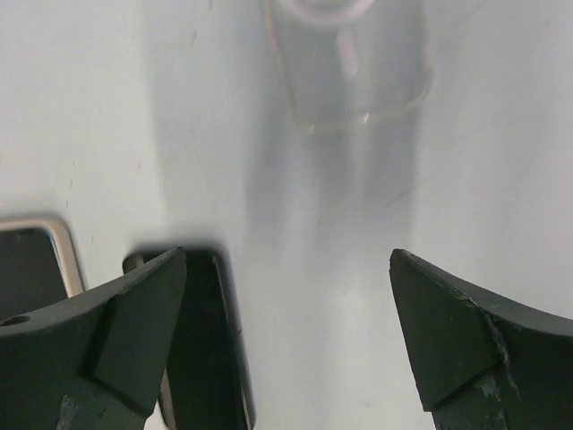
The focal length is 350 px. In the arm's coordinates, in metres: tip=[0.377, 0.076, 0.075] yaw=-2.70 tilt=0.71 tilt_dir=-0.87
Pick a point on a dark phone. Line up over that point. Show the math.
Dark phone: at (206, 389)
Where the gripper would land: (310, 226)
Gap right in the image ≈ -0.073 m
Gap up in the image ≈ -0.120 m
Image right, in the arm's axes = (cos(yaw), sin(yaw)) = (cos(-2.70), sin(-2.70)) = (-0.904, -0.427)
Image up, in the arm's axes = (-sin(yaw), cos(yaw)) = (0.427, -0.904)
Move = gap right * image right + gap up * image up = -0.073 * (-0.904, -0.427) + (-0.120) * (0.427, -0.904) = (0.015, 0.140) m
New position = tip + move = (0.377, 0.076) + (0.015, 0.140) = (0.392, 0.216) m
Distance to move = sqrt(0.015^2 + 0.140^2) = 0.141 m
Lined up before the move (within 0.02 m)? 0.141 >= 0.02, so no
